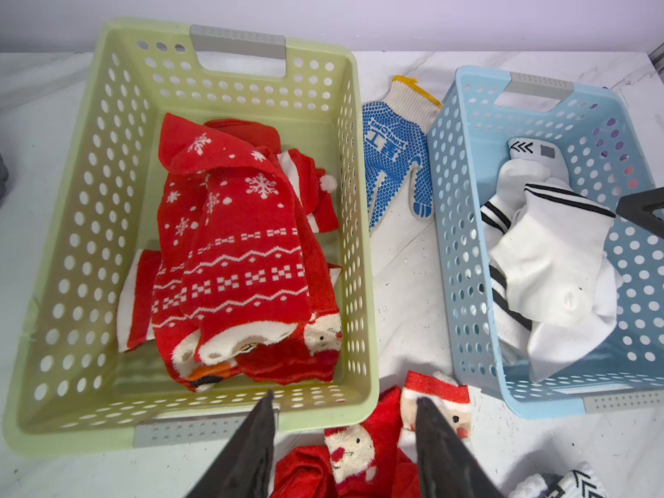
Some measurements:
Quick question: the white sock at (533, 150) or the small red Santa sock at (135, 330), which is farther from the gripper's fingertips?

the white sock

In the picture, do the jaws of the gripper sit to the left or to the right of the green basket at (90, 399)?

right

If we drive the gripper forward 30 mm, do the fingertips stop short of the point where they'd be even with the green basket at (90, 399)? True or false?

true

